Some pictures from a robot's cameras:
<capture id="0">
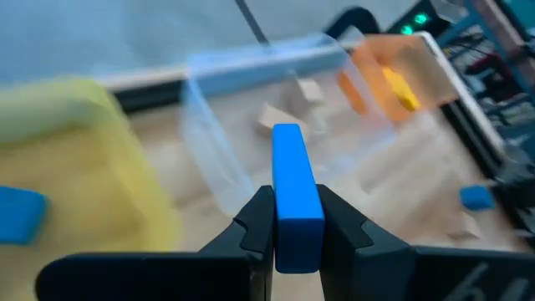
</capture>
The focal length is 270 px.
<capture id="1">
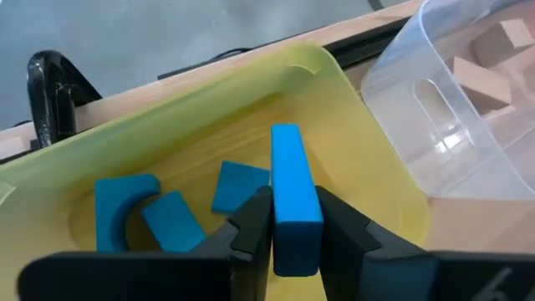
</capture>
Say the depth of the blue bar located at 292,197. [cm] 8.8
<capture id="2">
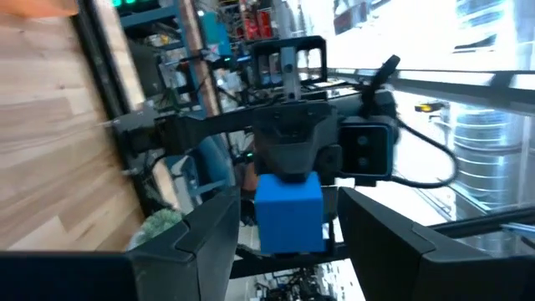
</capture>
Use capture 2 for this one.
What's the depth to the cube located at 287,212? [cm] 12.1
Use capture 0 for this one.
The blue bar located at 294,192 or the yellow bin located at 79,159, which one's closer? blue bar
